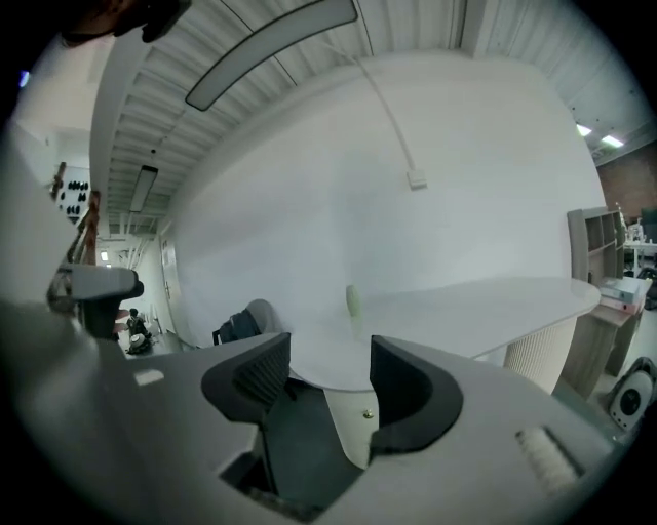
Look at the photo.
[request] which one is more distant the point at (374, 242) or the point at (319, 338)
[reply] the point at (374, 242)
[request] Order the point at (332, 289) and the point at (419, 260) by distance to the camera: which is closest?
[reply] the point at (419, 260)
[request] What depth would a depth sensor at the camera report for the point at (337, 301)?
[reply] 0.887 m
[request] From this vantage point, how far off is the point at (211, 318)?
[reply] 1.428 m
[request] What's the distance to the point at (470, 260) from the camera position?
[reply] 0.624 m
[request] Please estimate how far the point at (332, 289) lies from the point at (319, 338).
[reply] 0.441 m
